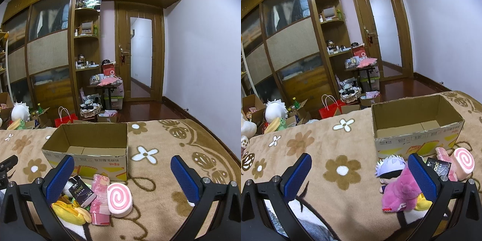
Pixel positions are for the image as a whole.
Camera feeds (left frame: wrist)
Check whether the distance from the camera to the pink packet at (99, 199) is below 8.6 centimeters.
No.
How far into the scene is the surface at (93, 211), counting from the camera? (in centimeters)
The depth is 19.0 centimeters.
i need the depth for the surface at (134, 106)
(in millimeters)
Approximately 2021 millimeters.
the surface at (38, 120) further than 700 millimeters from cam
Yes.
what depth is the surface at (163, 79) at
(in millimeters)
Maybe 2030 millimeters.
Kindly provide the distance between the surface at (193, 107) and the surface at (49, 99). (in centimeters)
Estimated: 205.5 centimeters.
